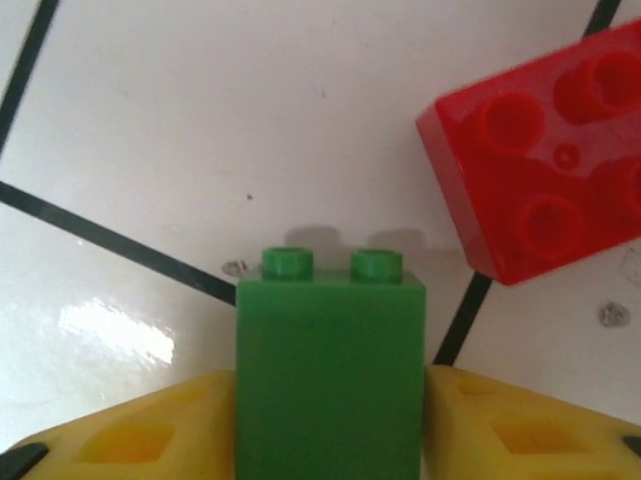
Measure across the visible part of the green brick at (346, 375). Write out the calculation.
Actual span: about 3.1 cm
Endpoints: (236, 374), (422, 377)
Span in pixels = sqrt((422 - 236)^2 + (377 - 374)^2) = 186 px
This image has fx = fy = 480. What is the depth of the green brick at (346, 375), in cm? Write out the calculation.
Distance = focal length * actual span / span in pixels = 480 * 3.1 / 186 = 8.0 cm
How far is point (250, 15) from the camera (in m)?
0.092
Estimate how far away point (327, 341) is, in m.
0.078
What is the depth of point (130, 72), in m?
0.093
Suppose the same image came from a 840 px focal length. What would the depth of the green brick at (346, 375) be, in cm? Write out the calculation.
Distance = focal length * actual span / span in pixels = 840 * 3.1 / 186 = 14.0 cm
